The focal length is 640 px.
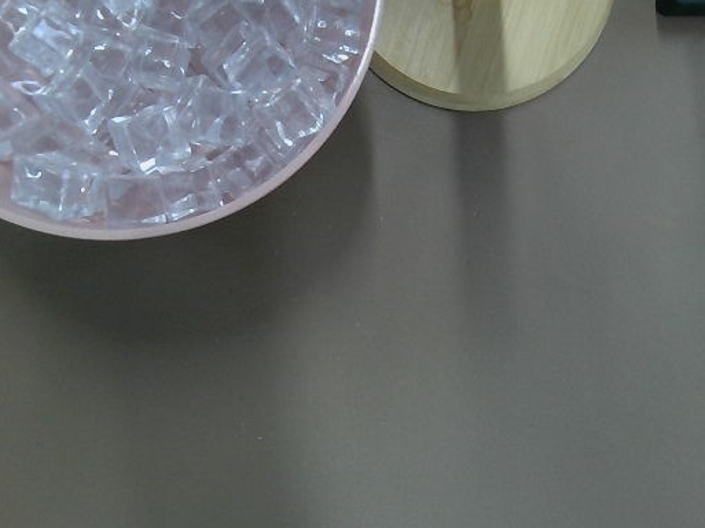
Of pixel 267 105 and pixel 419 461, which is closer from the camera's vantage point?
pixel 267 105

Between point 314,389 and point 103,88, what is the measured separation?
6.84 inches

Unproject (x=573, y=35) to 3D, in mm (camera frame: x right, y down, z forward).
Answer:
(114, -118, 327)

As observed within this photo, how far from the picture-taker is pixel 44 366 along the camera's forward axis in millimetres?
324

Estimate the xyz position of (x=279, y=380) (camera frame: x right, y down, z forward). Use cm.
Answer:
(-3.7, 6.0, 32.7)

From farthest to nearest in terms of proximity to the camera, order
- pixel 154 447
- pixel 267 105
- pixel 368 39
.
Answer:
pixel 154 447, pixel 267 105, pixel 368 39

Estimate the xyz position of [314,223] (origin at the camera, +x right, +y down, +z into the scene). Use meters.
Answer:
(-0.020, -0.021, 0.330)

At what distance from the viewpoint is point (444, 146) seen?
1.094ft

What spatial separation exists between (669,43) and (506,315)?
6.72 inches

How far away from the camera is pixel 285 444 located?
1.068 ft

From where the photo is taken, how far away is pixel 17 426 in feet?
1.059

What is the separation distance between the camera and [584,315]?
0.331 meters

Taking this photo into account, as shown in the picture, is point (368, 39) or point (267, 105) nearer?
point (368, 39)

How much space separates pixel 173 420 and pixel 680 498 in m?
0.267

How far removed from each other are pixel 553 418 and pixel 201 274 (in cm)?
19.7

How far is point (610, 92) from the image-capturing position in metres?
0.336

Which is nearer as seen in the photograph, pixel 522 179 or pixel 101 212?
pixel 101 212

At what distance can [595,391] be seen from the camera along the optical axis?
0.330 metres

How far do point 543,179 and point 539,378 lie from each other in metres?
0.105

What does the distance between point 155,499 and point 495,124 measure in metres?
0.261

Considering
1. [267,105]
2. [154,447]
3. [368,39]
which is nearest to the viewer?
[368,39]

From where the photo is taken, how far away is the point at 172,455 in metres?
0.324

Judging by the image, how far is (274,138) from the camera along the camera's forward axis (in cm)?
26.0
